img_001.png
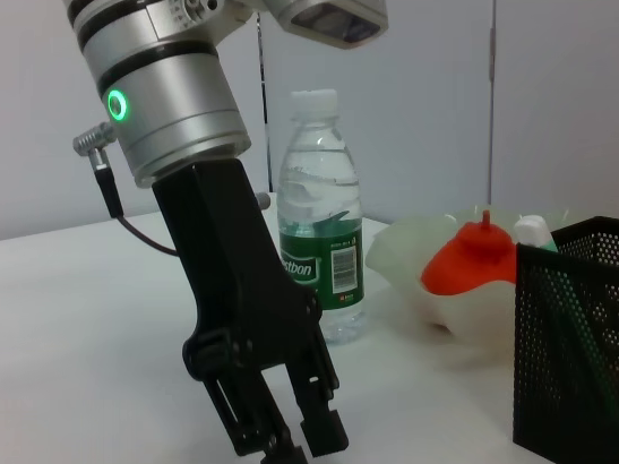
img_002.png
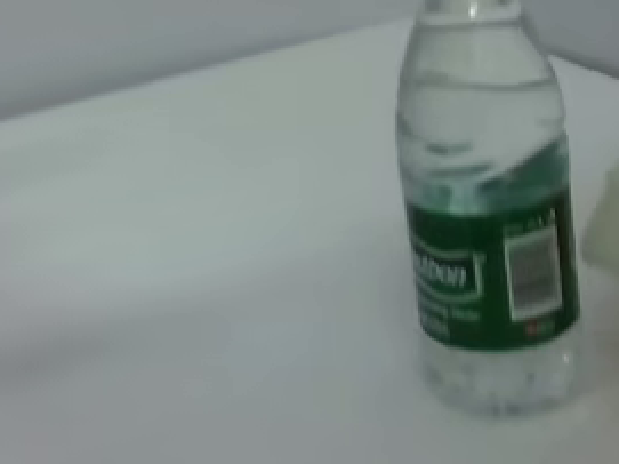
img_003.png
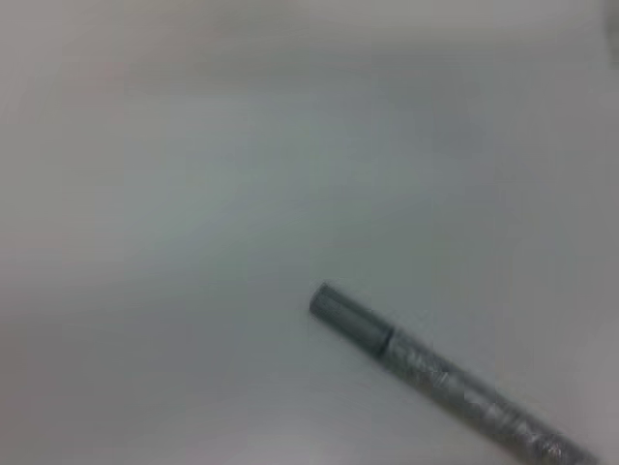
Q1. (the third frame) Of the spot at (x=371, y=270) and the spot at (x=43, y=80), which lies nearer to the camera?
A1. the spot at (x=371, y=270)

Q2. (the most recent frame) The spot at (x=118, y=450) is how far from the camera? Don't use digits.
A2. two hundred fourteen millimetres

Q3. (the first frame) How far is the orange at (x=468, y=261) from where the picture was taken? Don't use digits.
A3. four hundred ninety-one millimetres

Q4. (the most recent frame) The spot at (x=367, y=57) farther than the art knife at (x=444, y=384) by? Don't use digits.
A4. sixty-nine millimetres

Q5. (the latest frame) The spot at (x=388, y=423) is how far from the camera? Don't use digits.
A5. two hundred fifteen millimetres

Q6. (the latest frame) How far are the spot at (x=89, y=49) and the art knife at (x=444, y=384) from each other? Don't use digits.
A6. two hundred twenty-two millimetres

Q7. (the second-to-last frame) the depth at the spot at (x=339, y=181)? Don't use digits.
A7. seven hundred thirty millimetres

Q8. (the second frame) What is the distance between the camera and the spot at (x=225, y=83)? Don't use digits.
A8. nine hundred eight millimetres

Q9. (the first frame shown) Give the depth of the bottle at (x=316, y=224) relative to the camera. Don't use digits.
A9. four hundred sixty millimetres

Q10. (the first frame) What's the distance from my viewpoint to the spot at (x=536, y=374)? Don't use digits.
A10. three hundred thirty-nine millimetres

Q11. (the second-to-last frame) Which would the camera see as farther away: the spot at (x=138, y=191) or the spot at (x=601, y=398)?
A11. the spot at (x=138, y=191)

